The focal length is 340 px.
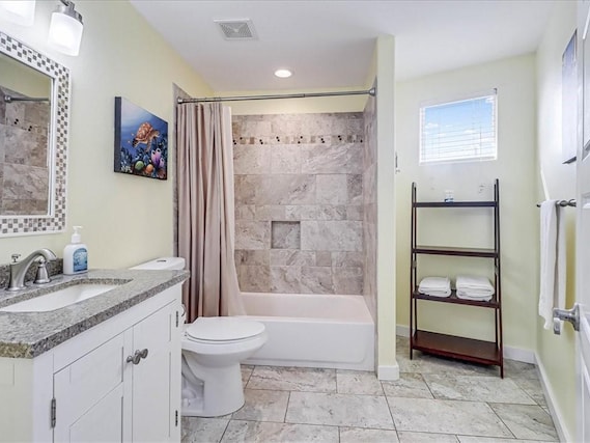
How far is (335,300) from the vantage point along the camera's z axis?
3.20 metres

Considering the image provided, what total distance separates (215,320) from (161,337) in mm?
995

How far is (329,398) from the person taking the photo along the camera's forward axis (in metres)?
2.13

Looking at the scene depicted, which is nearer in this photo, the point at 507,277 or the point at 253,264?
the point at 507,277

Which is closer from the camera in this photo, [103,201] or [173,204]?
[103,201]

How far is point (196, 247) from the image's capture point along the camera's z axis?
2.57 meters

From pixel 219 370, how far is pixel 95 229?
3.43ft

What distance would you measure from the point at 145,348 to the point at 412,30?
2395 mm

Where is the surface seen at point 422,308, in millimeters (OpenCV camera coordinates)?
(1129, 771, 2993)

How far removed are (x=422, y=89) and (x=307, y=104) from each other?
106 centimetres

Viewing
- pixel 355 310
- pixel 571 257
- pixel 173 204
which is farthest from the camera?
pixel 355 310

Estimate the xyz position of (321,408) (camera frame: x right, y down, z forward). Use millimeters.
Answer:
(162, 1117, 2026)

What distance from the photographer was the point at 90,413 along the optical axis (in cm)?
88

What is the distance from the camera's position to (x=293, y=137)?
130 inches

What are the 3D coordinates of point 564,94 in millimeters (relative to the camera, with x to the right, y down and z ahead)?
(1424, -668, 1783)

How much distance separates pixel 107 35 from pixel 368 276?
246 centimetres

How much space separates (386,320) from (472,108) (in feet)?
6.15

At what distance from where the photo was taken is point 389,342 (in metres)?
2.40

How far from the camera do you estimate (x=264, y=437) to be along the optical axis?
1.76 metres

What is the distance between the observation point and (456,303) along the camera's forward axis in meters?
2.56

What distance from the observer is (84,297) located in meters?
1.35

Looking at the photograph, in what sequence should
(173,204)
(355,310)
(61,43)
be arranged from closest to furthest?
(61,43)
(173,204)
(355,310)

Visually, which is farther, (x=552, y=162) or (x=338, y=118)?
(x=338, y=118)
